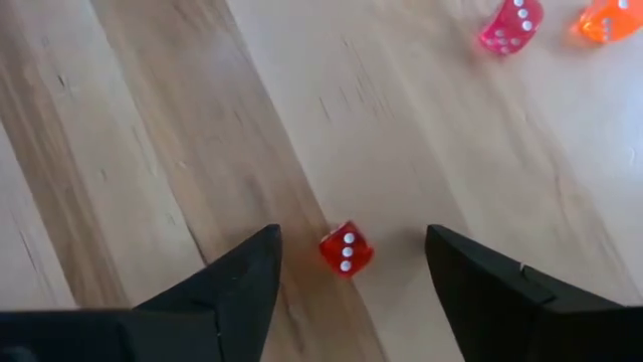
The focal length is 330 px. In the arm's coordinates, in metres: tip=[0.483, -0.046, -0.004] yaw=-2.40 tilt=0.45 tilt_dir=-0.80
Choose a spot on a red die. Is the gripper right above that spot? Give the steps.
Red die: pixel (346, 249)
Spot straight below the gripper: (360, 236)
Error right in the image: about -0.006 m
Error up in the image: about -0.003 m
Image right, in the arm's axes = (cos(yaw), sin(yaw)) = (cos(-2.40), sin(-2.40)) = (-0.737, -0.675)
Image up, in the arm's axes = (-sin(yaw), cos(yaw)) = (0.675, -0.737)
Move = error right * image right + error up * image up = -0.006 * (-0.737, -0.675) + (-0.003) * (0.675, -0.737) = (0.002, 0.006) m
New position = tip + move = (0.483, -0.046) + (0.002, 0.006) = (0.485, -0.040) m
Distance to move = sqrt(0.002^2 + 0.006^2) = 0.006 m
Lined up (within 0.02 m)? 0.006 < 0.02, so yes
